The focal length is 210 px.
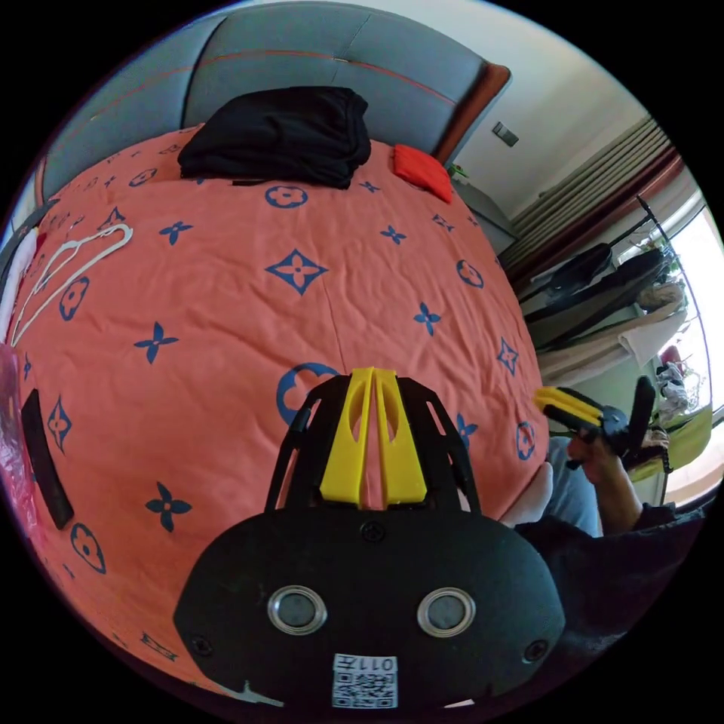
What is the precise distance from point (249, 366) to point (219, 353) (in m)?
0.035

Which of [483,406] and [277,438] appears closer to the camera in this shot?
[277,438]

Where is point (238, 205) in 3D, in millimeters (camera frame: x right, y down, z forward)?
(-196, -253, 236)

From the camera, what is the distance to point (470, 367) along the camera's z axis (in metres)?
0.298

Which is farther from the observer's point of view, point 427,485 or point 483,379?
point 483,379

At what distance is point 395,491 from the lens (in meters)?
0.062

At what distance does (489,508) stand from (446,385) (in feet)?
0.707

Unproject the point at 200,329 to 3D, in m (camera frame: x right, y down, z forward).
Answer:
(-0.172, -0.040, 0.181)

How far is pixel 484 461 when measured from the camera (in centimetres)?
26.6

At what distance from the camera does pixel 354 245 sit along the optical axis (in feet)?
0.950

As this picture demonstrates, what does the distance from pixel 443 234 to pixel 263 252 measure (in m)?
0.376

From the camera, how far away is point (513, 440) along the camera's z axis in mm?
302

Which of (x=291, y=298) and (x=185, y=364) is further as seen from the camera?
(x=291, y=298)

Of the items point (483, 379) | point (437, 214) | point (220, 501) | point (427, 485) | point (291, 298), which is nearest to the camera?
point (427, 485)

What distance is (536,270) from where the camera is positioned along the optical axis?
3.287 ft

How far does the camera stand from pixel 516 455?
29.9cm

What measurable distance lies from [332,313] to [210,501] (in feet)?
0.777

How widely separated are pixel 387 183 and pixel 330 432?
574 millimetres

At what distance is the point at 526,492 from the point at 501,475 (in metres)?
0.106

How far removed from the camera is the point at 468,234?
46.1 cm

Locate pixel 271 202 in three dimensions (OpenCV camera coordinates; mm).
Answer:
(-150, -268, 260)

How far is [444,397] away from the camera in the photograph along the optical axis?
0.265m

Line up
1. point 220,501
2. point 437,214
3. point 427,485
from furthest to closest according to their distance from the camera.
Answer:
point 437,214
point 220,501
point 427,485
